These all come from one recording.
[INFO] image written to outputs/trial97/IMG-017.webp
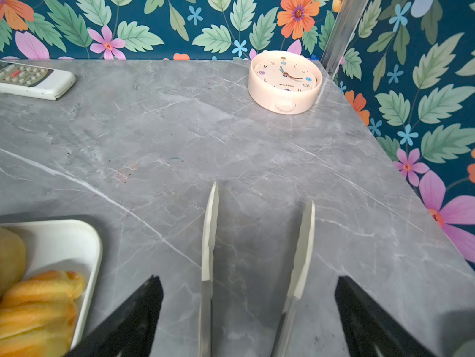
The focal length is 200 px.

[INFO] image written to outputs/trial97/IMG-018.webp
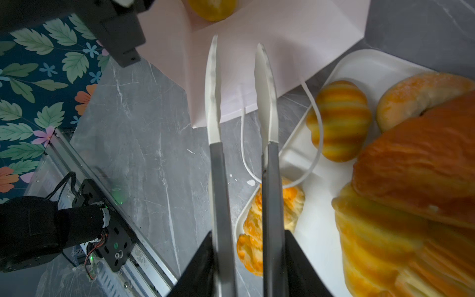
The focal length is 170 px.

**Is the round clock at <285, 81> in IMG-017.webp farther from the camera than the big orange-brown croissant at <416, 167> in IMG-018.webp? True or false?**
true

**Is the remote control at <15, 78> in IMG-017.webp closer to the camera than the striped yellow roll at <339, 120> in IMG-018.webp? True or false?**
false

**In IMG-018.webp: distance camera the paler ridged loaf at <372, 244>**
roughly 0.156 metres

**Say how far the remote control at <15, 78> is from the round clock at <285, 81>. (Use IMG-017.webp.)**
roughly 0.392 metres

